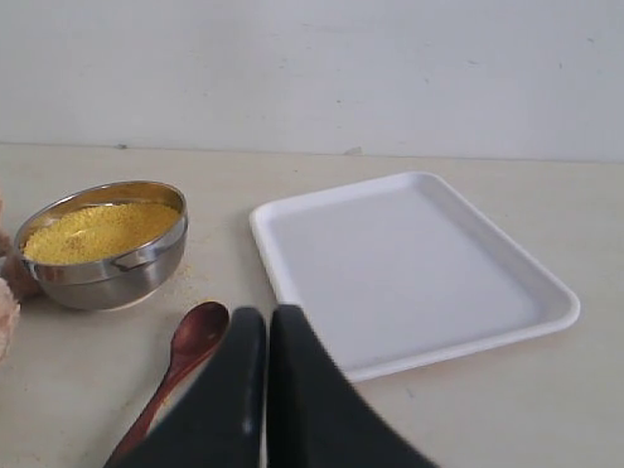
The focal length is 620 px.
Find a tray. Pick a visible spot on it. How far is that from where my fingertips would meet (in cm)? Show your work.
Where the fingertips would meet: at (268, 349), depth ~ 12.0 cm
Tray: at (404, 279), depth ~ 49.2 cm
Forward = object depth - fingertip depth = 49.2 - 12.0 = 37.2 cm
Right of the fingertips ~ 10.6 cm
Down from the fingertips ~ 4.3 cm
Total distance = sqrt(forward**2 + right**2 + down**2) = sqrt(37.2**2 + 10.6**2 + 4.3**2) = 38.9 cm
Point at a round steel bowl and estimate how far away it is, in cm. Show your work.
Location: (112, 283)
Edges: (31, 272), (188, 220)
Apparent size = sqrt((188 - 31)**2 + (272 - 220)**2) = 165 px
Physical size ~ 12.4 cm
Depth = focal length * physical size / apparent size = 620 * 12.4 / 165 = 46.6 cm
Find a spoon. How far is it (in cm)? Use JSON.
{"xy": [199, 333], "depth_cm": 46.1}
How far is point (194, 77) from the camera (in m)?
0.74
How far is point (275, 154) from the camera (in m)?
0.76
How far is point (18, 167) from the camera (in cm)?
83.9
